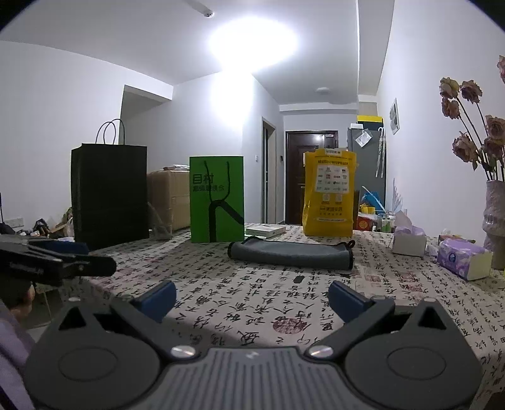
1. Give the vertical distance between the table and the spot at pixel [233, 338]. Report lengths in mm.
approximately 0 mm
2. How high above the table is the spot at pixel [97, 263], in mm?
approximately 116 mm
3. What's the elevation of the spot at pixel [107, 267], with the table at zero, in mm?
approximately 110 mm
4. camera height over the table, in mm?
approximately 178 mm
